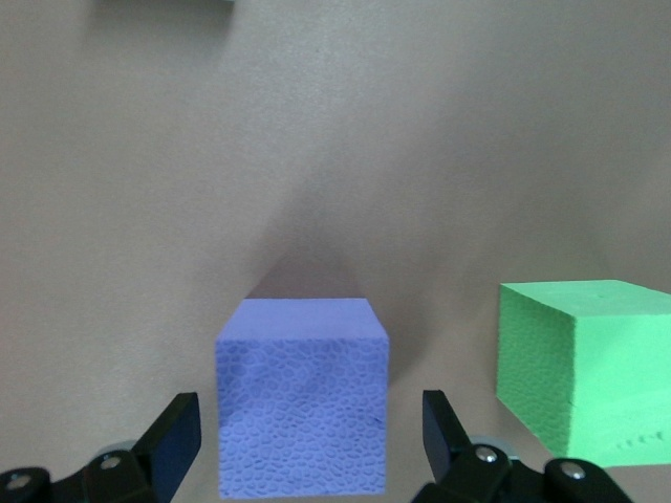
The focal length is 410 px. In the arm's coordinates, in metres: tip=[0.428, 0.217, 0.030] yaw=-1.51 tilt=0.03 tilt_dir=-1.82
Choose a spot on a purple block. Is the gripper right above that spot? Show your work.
Purple block: pixel (301, 362)
Where the gripper would land: (311, 400)
Offset right in the image ≈ -0.002 m
Offset up in the image ≈ 0.025 m
Image right, in the arm's axes = (cos(yaw), sin(yaw)) = (cos(-1.51), sin(-1.51)) = (0.061, -0.998)
Image up, in the arm's axes = (-sin(yaw), cos(yaw)) = (0.998, 0.061)
Move = offset right · image right + offset up · image up = -0.002 · (0.061, -0.998) + 0.025 · (0.998, 0.061) = (0.025, 0.004) m
Goal = tip + move = (0.428, 0.217) + (0.025, 0.004) = (0.453, 0.221) m
Length of the move = √(0.025² + 0.004²) = 0.025 m
Lined up (within 0.02 m)? 0.025 ≥ 0.02, so no
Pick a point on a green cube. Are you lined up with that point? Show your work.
Green cube: pixel (585, 345)
Where the gripper would land: (311, 400)
Offset right in the image ≈ 0.100 m
Offset up in the image ≈ 0.027 m
Image right, in the arm's axes = (cos(yaw), sin(yaw)) = (cos(-1.51), sin(-1.51)) = (0.061, -0.998)
Image up, in the arm's axes = (-sin(yaw), cos(yaw)) = (0.998, 0.061)
Move = offset right · image right + offset up · image up = 0.100 · (0.061, -0.998) + 0.027 · (0.998, 0.061) = (0.033, -0.098) m
Goal = tip + move = (0.428, 0.217) + (0.033, -0.098) = (0.461, 0.119) m
Length of the move = √(0.033² + (-0.098)²) = 0.103 m
Lined up (within 0.02 m)? 0.103 ≥ 0.02, so no
